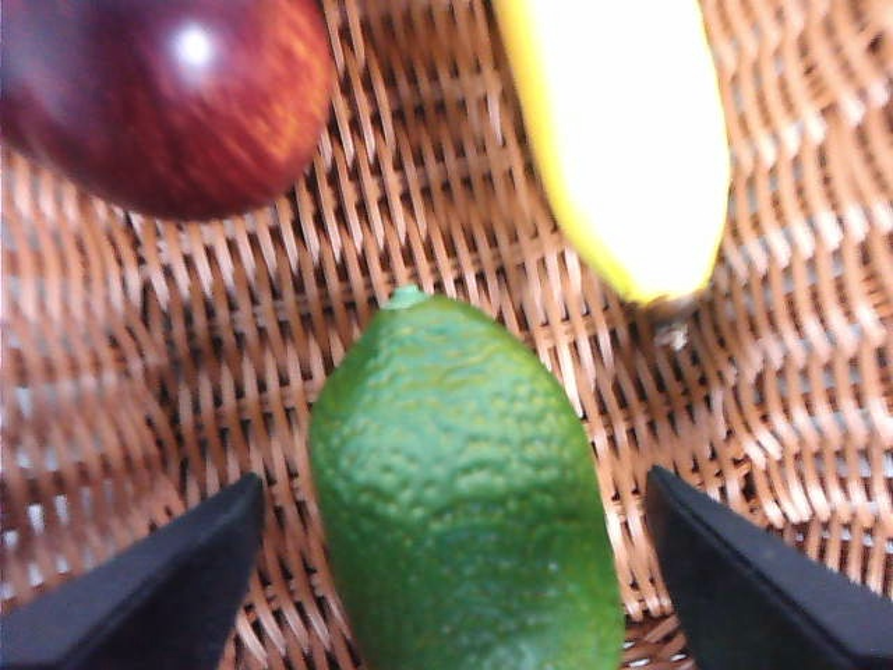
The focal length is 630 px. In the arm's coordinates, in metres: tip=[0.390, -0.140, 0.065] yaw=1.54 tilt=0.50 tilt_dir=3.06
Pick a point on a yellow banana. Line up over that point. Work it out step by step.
Yellow banana: at (616, 77)
Going straight down, the gripper lands at: (462, 488)
Error right in the image ≈ 0.030 m
Error up in the image ≈ 0.080 m
Image right, in the arm's axes = (cos(yaw), sin(yaw)) = (cos(1.54), sin(1.54)) = (0.031, 1.000)
Image up, in the arm's axes = (-sin(yaw), cos(yaw)) = (-1.000, 0.031)
Move = error right · image right + error up · image up = 0.030 · (0.031, 1.000) + 0.080 · (-1.000, 0.031) = (-0.079, 0.032) m
Target = tip + move = (0.390, -0.140) + (-0.079, 0.032) = (0.311, -0.108) m
Distance to move = √((-0.079)² + 0.032²) = 0.085 m
Already lined up (within 0.02 m)? 0.085 ≥ 0.02, so no
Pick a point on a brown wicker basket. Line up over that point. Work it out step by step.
Brown wicker basket: at (172, 349)
Going straight down, the gripper lands at: (462, 488)
Error right in the image ≈ -0.070 m
Error up in the image ≈ 0.031 m
Image right, in the arm's axes = (cos(yaw), sin(yaw)) = (cos(1.54), sin(1.54)) = (0.031, 1.000)
Image up, in the arm's axes = (-sin(yaw), cos(yaw)) = (-1.000, 0.031)
Move = error right · image right + error up · image up = -0.070 · (0.031, 1.000) + 0.031 · (-1.000, 0.031) = (-0.033, -0.069) m
Target = tip + move = (0.390, -0.140) + (-0.033, -0.069) = (0.357, -0.209) m
Distance to move = √((-0.033)² + (-0.069)²) = 0.076 m
Already lined up (within 0.02 m)? 0.076 ≥ 0.02, so no
